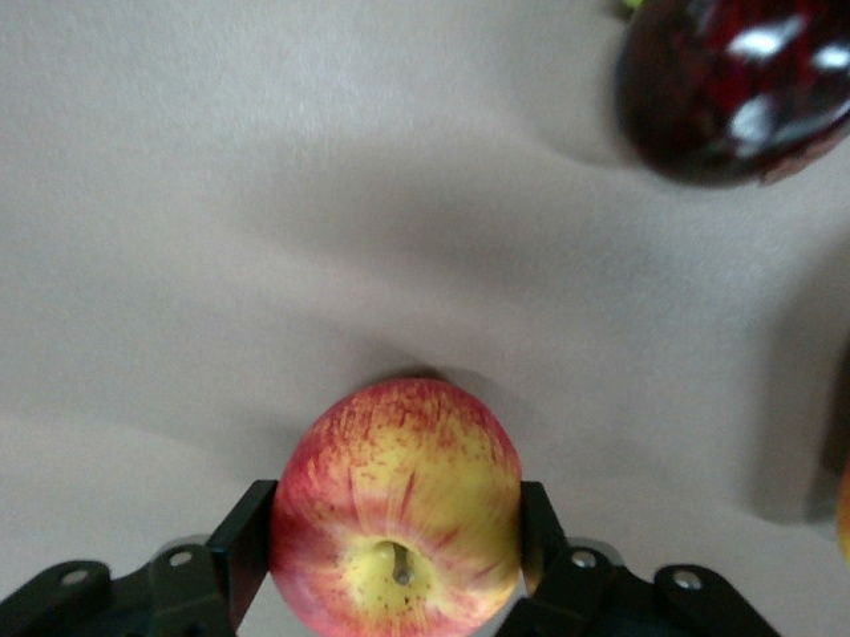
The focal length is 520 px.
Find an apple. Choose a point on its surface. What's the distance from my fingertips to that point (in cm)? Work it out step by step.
Where the fingertips would meet: at (397, 518), depth: about 16.4 cm
Apple: at (393, 540), depth: about 13.0 cm
Ahead = object depth - fingertip depth = 13.0 - 16.4 = -3.4 cm
Right of the fingertips: about 0.1 cm
Down from the fingertips: about -0.7 cm
Total distance = sqrt(ahead^2 + right^2 + down^2) = sqrt((-3.4)^2 + 0.1^2 + (-0.7)^2) = 3.5 cm
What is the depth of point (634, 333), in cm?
17.9
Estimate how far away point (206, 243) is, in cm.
16.9
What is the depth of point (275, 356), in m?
0.181
